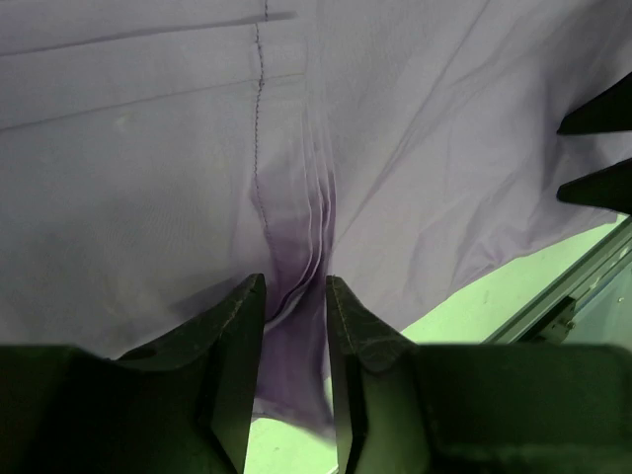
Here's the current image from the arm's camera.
**Question:** closer to camera: the spot at pixel (402, 221) or the spot at pixel (236, 127)?
**Answer:** spot at pixel (236, 127)

**Question:** Can you measure the spot at pixel (236, 127) to the spot at pixel (572, 93)? (Unit: centimeters) Leave out the unit.
**Answer:** 26.0

**Question:** How much distance lies between the spot at pixel (340, 208) and the spot at pixel (435, 40), point to point? (Unit: centimeters) Leave out the unit.
**Answer:** 8.8

**Question:** How much distance lies between the spot at pixel (184, 275) and the spot at pixel (240, 159), point to point? (Unit: centimeters) Leave out the unit.
**Answer:** 4.9

